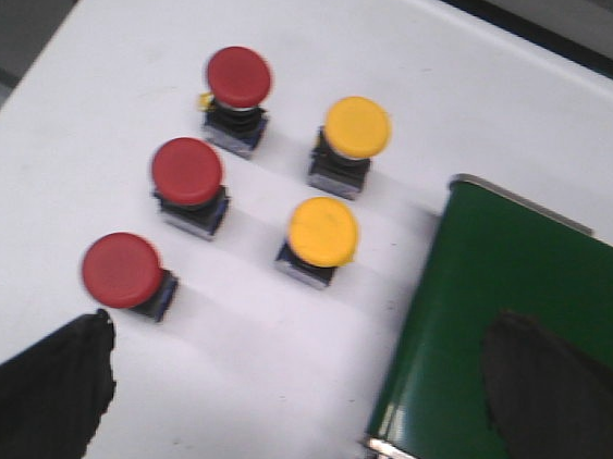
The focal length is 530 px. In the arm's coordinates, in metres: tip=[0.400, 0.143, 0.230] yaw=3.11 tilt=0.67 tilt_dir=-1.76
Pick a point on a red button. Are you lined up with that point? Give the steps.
Red button: at (238, 74)
Going straight down, the gripper lands at: (244, 389)
Offset right in the image ≈ -0.018 m
Offset up in the image ≈ 0.171 m
Image right, in the arm's axes = (cos(yaw), sin(yaw)) = (cos(3.11), sin(3.11)) = (-1.000, 0.032)
Image up, in the arm's axes = (-sin(yaw), cos(yaw)) = (-0.032, -1.000)
Move = offset right · image right + offset up · image up = -0.018 · (-1.000, 0.032) + 0.171 · (-0.032, -1.000) = (0.013, -0.172) m
Target = tip + move = (0.400, 0.143) + (0.013, -0.172) = (0.413, -0.029) m
Distance to move = √(0.013² + (-0.172)²) = 0.172 m
Lined up (within 0.02 m)? 0.172 ≥ 0.02, so no
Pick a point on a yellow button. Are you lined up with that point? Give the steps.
Yellow button: at (322, 230)
Going straight down, the gripper lands at: (244, 389)
Offset right in the image ≈ 0.031 m
Offset up in the image ≈ 0.081 m
Image right, in the arm's axes = (cos(yaw), sin(yaw)) = (cos(3.11), sin(3.11)) = (-1.000, 0.032)
Image up, in the arm's axes = (-sin(yaw), cos(yaw)) = (-0.032, -1.000)
Move = offset right · image right + offset up · image up = 0.031 · (-1.000, 0.032) + 0.081 · (-0.032, -1.000) = (-0.034, -0.080) m
Target = tip + move = (0.400, 0.143) + (-0.034, -0.080) = (0.366, 0.063) m
Distance to move = √((-0.034)² + (-0.080)²) = 0.087 m
Lined up (within 0.02 m)? 0.087 ≥ 0.02, so no
